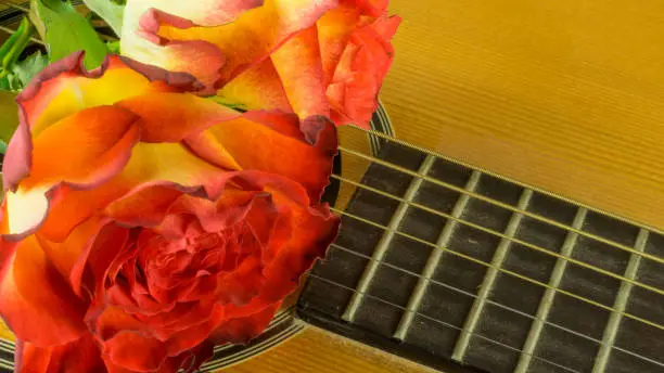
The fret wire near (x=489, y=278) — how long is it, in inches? 2.3 inches
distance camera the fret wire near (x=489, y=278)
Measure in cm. 38.4 centimeters
